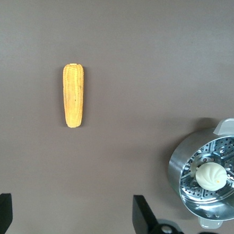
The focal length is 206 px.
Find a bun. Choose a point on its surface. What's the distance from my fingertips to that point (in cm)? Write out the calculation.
Where the fingertips would meet: pixel (74, 199), depth ≈ 16.4 cm
Bun: pixel (209, 176), depth ≈ 55.0 cm
Ahead = object depth - fingertip depth = 55.0 - 16.4 = 38.6 cm
Right of the fingertips ≈ 34.0 cm
Down from the fingertips ≈ 8.1 cm
Distance = √(ahead² + right² + down²) = √(38.6² + 34.0² + 8.1²) = 52.1 cm
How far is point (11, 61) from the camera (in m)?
0.514
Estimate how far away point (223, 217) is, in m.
0.553
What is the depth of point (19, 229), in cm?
63.6
